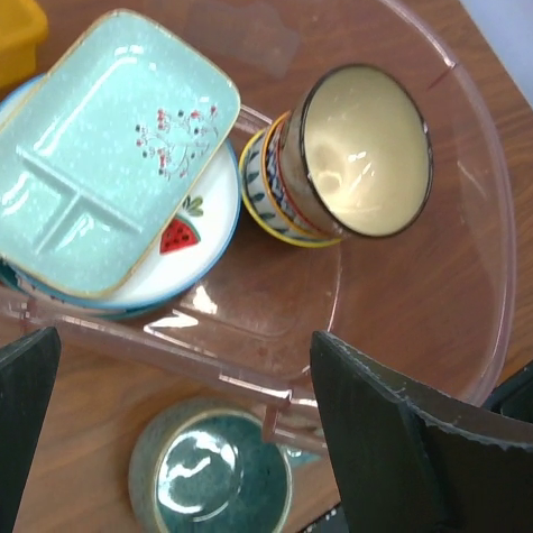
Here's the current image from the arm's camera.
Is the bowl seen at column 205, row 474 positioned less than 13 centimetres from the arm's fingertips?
No.

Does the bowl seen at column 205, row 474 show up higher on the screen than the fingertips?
No.

